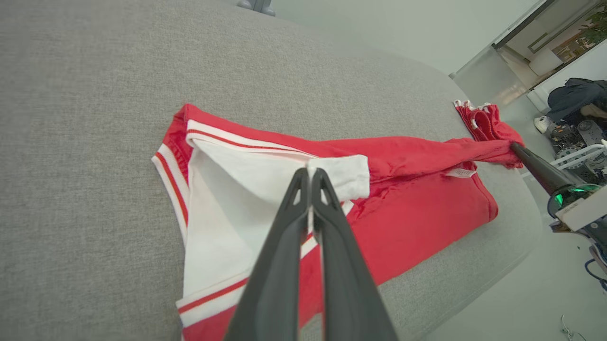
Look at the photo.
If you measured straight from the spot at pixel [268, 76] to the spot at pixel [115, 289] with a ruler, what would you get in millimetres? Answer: approximately 243 mm
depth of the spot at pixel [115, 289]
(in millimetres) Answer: approximately 138 mm
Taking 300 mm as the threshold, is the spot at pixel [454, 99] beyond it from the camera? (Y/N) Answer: Y
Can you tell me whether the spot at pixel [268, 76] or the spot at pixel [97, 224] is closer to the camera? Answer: the spot at pixel [97, 224]
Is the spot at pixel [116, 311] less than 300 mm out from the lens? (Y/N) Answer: Y
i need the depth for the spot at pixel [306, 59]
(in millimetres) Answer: approximately 335 mm
